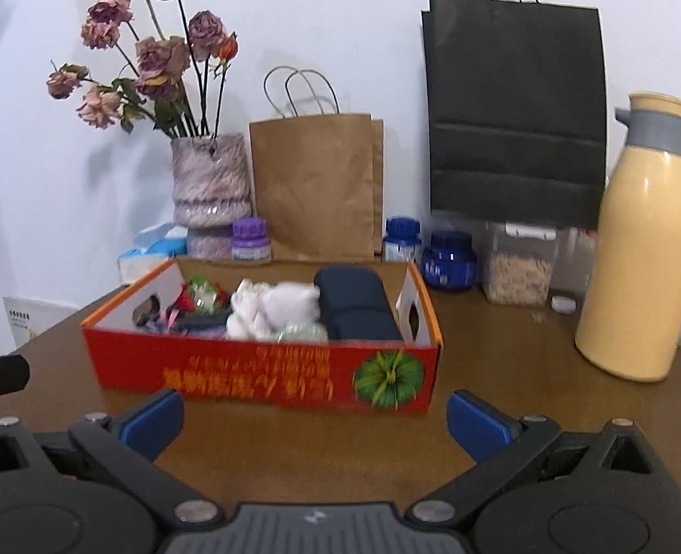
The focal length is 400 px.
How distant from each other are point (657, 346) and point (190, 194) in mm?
672

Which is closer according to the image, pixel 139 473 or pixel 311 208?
pixel 139 473

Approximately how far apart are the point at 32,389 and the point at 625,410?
2.036 feet

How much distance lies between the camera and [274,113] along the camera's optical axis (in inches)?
25.83

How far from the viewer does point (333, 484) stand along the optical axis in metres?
0.257

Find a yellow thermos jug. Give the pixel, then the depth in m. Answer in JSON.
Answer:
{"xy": [648, 253], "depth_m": 0.331}

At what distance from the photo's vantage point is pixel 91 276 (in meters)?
0.869

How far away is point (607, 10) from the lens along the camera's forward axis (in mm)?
462

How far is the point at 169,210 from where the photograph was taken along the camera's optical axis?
76.4cm

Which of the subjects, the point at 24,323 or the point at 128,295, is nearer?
the point at 128,295

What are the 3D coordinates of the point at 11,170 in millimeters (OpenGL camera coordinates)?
(-918, 317, -830)

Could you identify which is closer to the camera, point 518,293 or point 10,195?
point 518,293

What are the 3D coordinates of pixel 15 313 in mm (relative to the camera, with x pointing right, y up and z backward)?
(-1041, -105, -988)

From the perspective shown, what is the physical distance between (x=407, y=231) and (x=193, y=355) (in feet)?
1.300

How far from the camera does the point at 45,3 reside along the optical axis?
64.9 cm

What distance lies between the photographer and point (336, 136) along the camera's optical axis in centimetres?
58.0

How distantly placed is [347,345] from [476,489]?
0.820 ft

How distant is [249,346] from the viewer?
1.032 ft
